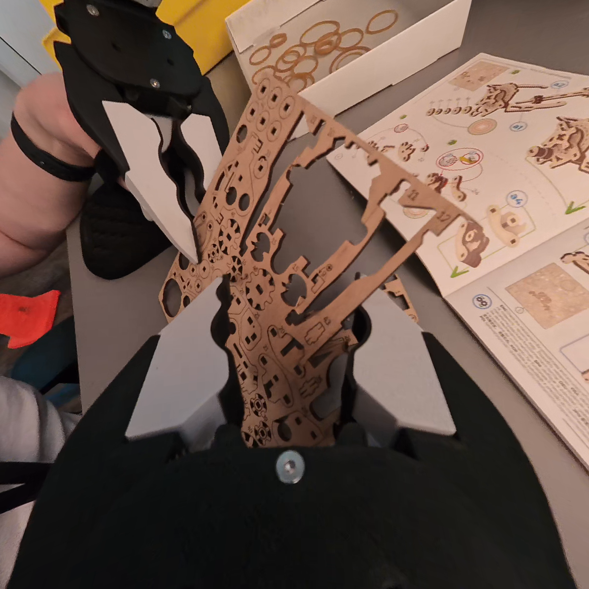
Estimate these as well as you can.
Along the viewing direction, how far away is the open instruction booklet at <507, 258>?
141 millimeters
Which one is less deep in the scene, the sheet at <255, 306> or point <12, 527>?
the sheet at <255, 306>
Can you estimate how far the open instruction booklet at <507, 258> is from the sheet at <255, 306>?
146 millimeters
